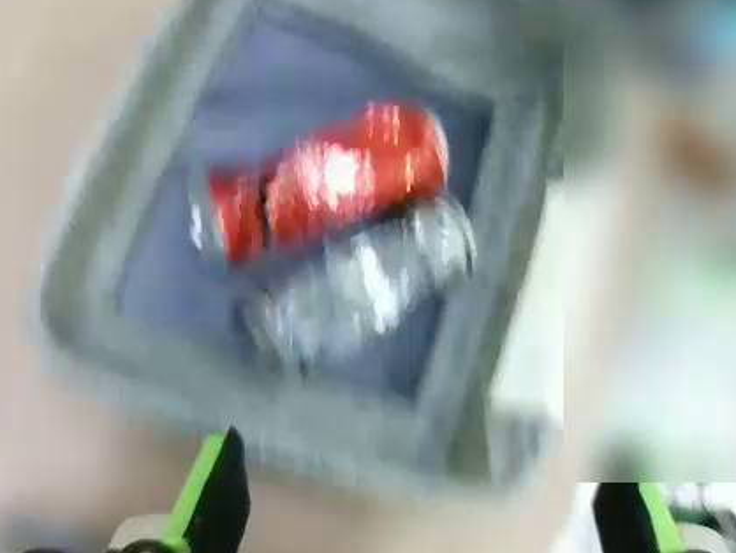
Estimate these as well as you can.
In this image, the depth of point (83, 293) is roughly 28 cm.
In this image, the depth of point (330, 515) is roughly 32 cm.
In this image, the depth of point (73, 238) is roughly 23 cm.
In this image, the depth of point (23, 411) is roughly 28 cm.
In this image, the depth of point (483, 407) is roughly 32 cm.
